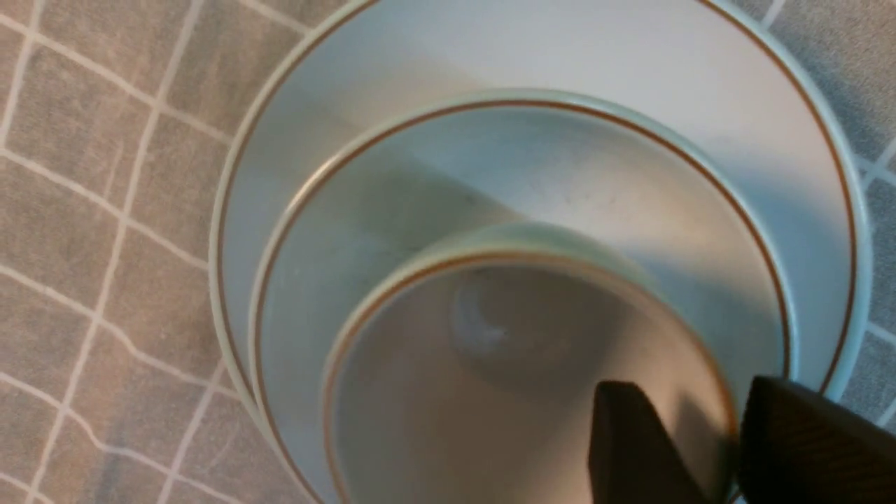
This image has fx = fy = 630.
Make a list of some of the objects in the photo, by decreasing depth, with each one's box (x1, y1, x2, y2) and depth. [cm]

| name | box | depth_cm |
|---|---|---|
| white bowl | [321, 223, 737, 504] | 18.2 |
| white plate | [250, 90, 797, 502] | 17.4 |
| white plate | [210, 0, 871, 418] | 16.0 |

